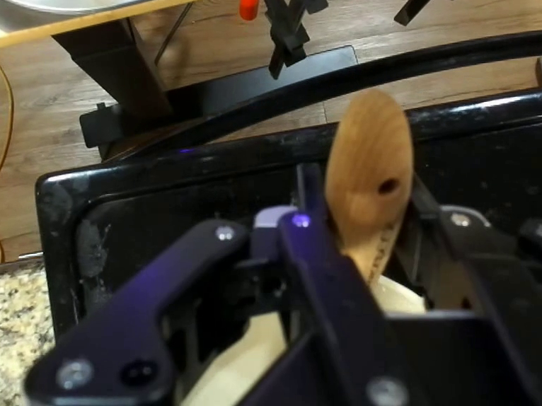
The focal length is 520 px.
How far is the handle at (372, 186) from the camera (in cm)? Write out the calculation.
True span ≈ 2.4 cm
Endpoints: (326, 175), (409, 195)
Apparent span = √((409 - 326)² + (195 - 175)²) = 85 px
Depth = focal length × true span / apparent span = 520 × 2.4 / 85 = 14.7 cm
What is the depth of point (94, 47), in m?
0.610
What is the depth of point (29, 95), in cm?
125.3
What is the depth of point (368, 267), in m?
0.154
